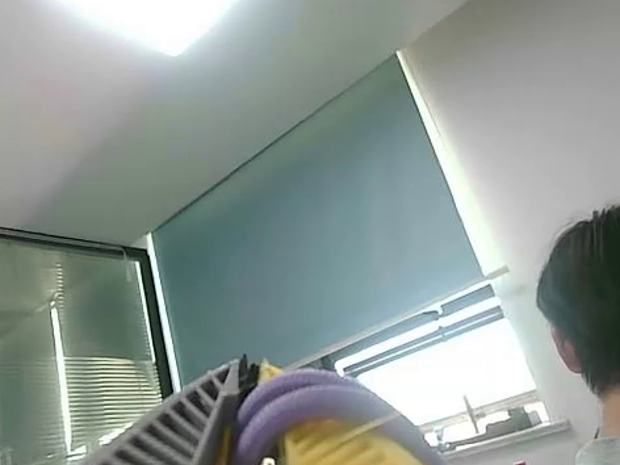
**Question:** Check whether the spot at column 619, row 392 lies at a greater depth than the spot at column 591, row 51.
**Answer:** No.

**Question:** Guess how far the spot at column 614, row 285 is from the lens. [meters] Number only.
**Answer:** 0.595

**Question:** Find the depth of the spot at column 594, row 279. [meters] Number only.
**Answer:** 0.608

**Question:** Can you measure the spot at column 591, row 51 to the spot at column 614, row 285? [meters] Number only.
**Answer:** 1.555

**Question:** Next, the distance between the spot at column 619, row 346 and the spot at column 607, row 275. [meters] Number only.
**Answer:** 0.068

**Question:** Where along the depth axis is the spot at column 619, row 346, counting from the camera? [meters] Number only.
**Answer:** 0.586

